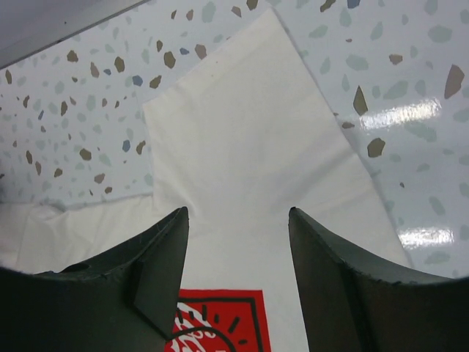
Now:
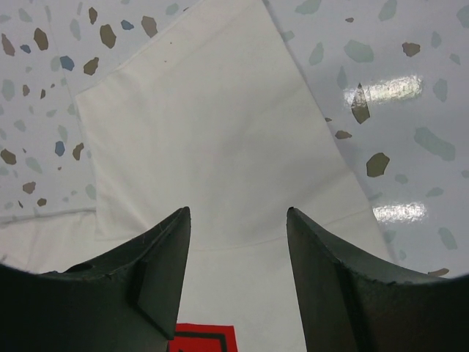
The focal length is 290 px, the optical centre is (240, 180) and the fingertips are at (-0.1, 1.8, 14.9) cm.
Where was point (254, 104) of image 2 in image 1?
[278, 105]
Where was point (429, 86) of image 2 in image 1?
[412, 85]
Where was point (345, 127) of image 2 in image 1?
[349, 119]
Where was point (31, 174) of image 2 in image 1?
[102, 167]
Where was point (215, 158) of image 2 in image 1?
[247, 148]
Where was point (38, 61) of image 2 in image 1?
[116, 80]
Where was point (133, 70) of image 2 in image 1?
[187, 83]
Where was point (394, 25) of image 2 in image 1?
[382, 42]
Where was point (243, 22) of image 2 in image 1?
[270, 45]
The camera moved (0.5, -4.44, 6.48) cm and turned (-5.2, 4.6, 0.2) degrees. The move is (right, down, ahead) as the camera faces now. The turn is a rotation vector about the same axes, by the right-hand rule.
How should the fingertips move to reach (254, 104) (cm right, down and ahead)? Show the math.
Match in image 1: (278, 105)
Lens distortion: small
With the camera's turn undone = (278, 105) rotated by (5.2, -4.6, -0.2) degrees = (255, 77)
Parallax in y = 77 - 104 = -27 px
Pixels from centre = 77 - 180 = -103 px
Depth = (focal length × move down - pixels from centre × move ahead) / parallax = (290 × (-4.44) - (-103) × 6.48) / (-27) = (-1287.6 - (-667.44)) / (-27) = -620.16 / (-27) = 23.0 cm
Right of the camera = (x - centre x) × depth / focal length = (254 - 240) × 23.0 / 290 = 1.1 cm
Down from the camera = (y - centre y) × depth / focal length = (104 - 180) × 23.0 / 290 = -6.0 cm
Offset = (right, down, depth) - fingertips = (1.1, -6.0, 23.0) - (-0.1, 1.8, 14.9) = (1.2, -7.8, 8.1) cm
Would the fingertips close on that exact spot? no
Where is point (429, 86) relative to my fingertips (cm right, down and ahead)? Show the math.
Match in image 1: (412, 85)
Lens distortion: small
With the camera's turn undone = (412, 85) rotated by (5.2, -4.6, -0.2) degrees = (387, 59)
Parallax in x = 387 - 429 = -42 px
Pixels from centre = 387 - 240 = 147 px
Depth = (focal length × move right - pixels from centre × move ahead) / parallax = (290 × 0.5 - 147 × 6.48) / (-42) = (145 - 952.56) / (-42) = -807.56 / (-42) = 19.2 cm
Right of the camera ≈ 12.8 cm
Down from the camera ≈ -6.4 cm
Offset = (right, down, depth) - fingertips = (12.8, -6.4, 19.2) - (-0.1, 1.8, 14.9) = (12.9, -8.2, 4.3) cm
Would the fingertips close on that exact spot? no
